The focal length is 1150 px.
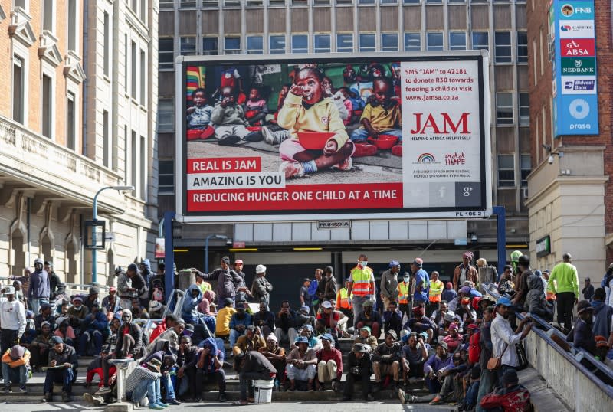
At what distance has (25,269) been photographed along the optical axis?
29047 mm

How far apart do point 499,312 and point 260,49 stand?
4857 centimetres

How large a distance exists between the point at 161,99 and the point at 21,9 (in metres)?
31.0

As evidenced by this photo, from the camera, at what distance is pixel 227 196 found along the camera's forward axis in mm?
25484

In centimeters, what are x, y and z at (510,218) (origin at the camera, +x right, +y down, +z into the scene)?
(1106, 68, 6209)

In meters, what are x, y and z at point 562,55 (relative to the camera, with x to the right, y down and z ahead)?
(9.29, -5.46, 41.56)

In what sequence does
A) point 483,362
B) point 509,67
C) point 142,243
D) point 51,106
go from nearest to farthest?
point 483,362 → point 51,106 → point 142,243 → point 509,67

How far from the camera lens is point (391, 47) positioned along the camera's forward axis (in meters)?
65.1

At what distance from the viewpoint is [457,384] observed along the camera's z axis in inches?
843

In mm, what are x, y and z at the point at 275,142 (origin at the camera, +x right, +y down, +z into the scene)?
(-694, -1430, 25625)

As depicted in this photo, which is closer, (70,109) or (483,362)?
(483,362)

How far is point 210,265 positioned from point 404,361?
43.6 m

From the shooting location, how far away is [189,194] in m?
25.5

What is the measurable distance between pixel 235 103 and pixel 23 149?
32.3 feet

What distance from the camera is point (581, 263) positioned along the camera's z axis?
40.5 metres

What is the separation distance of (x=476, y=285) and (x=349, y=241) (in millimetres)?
36302

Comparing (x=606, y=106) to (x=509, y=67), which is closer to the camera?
(x=606, y=106)

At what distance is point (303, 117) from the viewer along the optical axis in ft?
84.0

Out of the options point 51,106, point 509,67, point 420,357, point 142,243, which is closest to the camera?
point 420,357

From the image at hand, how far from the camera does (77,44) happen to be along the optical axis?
41469mm

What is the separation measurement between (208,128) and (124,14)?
22.9 meters

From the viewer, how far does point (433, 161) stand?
83.3 feet

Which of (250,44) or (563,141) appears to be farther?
(250,44)
